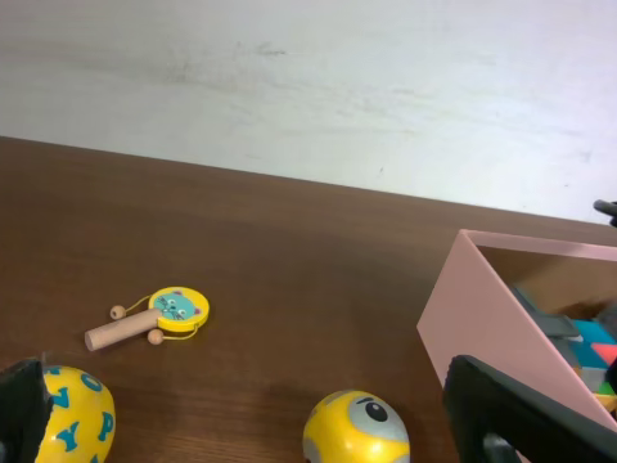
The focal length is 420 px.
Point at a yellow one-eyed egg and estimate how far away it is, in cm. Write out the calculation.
Position in the image: (354, 430)
Edges: (305, 426), (404, 426)
Apparent size = 404 − 305 = 99 px
Physical size ≈ 5.3 cm
Distance = focal length × physical size ÷ apparent size = 420 × 5.3 ÷ 99 = 22.5 cm
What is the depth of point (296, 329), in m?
0.353
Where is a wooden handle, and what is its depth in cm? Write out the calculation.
Position in the image: (118, 329)
Edges: (85, 342), (158, 317)
Apparent size = √((158 − 85)² + (342 − 317)²) = 77 px
Physical size ≈ 5.5 cm
Distance = focal length × physical size ÷ apparent size = 420 × 5.5 ÷ 77 = 30.0 cm
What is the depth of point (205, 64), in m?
0.562
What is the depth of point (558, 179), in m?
0.596
